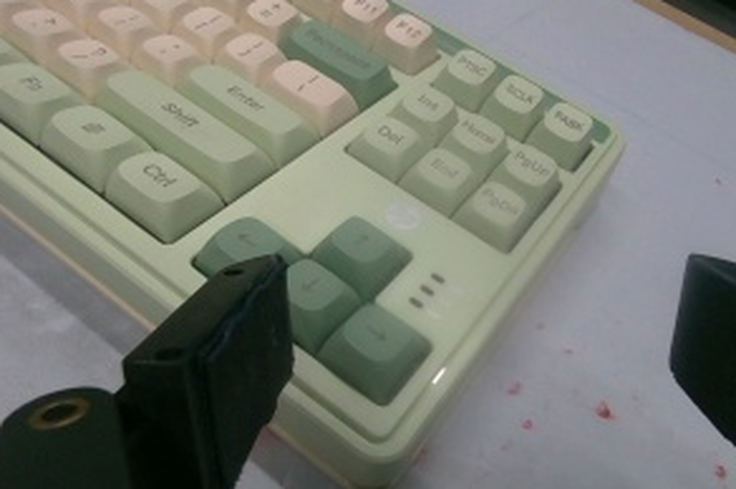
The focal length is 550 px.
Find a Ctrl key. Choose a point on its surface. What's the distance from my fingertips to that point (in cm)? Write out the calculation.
Where the fingertips would meet: pixel (480, 304), depth ≈ 11.2 cm
Ctrl key: pixel (155, 190), depth ≈ 13.1 cm
Forward = object depth - fingertip depth = 13.1 - 11.2 = 1.9 cm
Right of the fingertips ≈ -7.6 cm
Down from the fingertips ≈ -2.6 cm
Total distance = √(forward² + right² + down²) = √(1.9² + (-7.6)² + (-2.6)²) = 8.3 cm
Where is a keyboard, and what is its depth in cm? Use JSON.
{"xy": [202, 119], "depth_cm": 14.9}
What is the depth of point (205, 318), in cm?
7.4
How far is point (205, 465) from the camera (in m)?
0.067
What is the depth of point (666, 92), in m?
0.305
